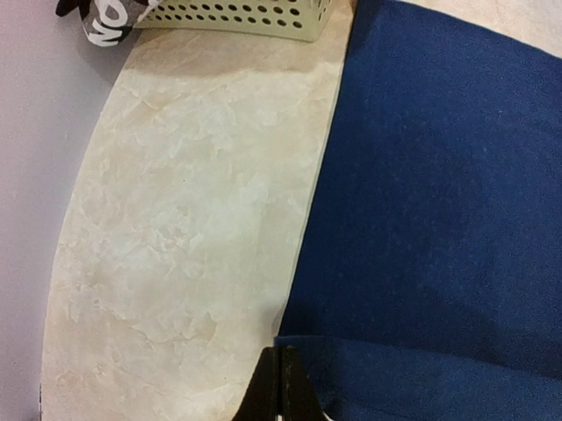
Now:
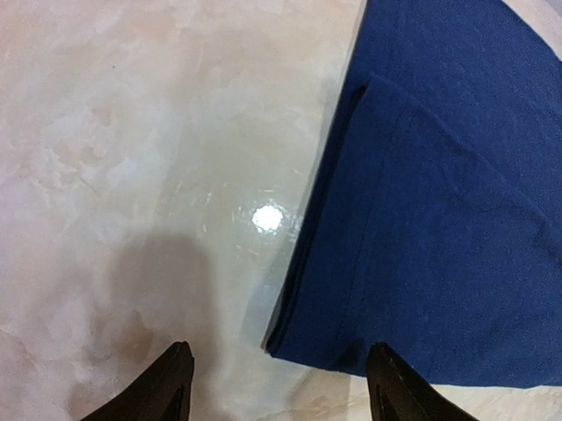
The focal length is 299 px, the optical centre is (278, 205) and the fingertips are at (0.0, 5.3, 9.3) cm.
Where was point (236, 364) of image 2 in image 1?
[258, 339]
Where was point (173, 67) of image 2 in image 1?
[216, 177]
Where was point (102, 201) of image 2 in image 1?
[188, 256]
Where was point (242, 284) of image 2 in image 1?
[262, 295]
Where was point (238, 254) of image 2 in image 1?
[260, 279]
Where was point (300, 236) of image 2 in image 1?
[294, 267]
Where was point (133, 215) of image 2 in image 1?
[205, 262]
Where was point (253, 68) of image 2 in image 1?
[260, 170]
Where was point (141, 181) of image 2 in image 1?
[207, 244]
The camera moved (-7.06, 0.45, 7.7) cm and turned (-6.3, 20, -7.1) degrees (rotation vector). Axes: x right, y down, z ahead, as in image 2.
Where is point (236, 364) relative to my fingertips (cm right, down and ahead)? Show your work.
Same point in image 1: (258, 339)
Lens distortion: large, but it has little effect on this depth
Corrected for the turn = (258, 339) rotated by (6.3, -20, 7.1) degrees = (133, 302)
Parallax in x = 133 - 236 = -103 px
Pixels from centre = 133 - 278 = -145 px
Depth = (focal length * move right - pixels from centre * move ahead) / parallax = (299 * (-7.06) - (-145) * 7.7) / (-103) = (-2110.94 - (-1116.5)) / (-103) = -994.44 / (-103) = 9.7 cm
Right of the camera: about -1.5 cm
Down from the camera: about 5.8 cm
From the fingertips = (right, down, depth) - fingertips = (-1.5, 5.8, 9.7) - (0.0, 5.3, 9.3) = (-1.5, 0.5, 0.4) cm
Would the fingertips close on that exact spot? yes
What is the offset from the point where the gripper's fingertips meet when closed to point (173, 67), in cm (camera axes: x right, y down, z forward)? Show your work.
Same point in image 1: (216, 177)
Lens distortion: too large to triangulate
Depth by eye: about 11.4 cm
Right of the camera: about -4.5 cm
Down from the camera: about -6.0 cm
From the fingertips = (right, down, depth) - fingertips = (-4.5, -6.0, 11.4) - (0.0, 5.3, 9.3) = (-4.5, -11.3, 2.1) cm
Would the fingertips close on that exact spot? no
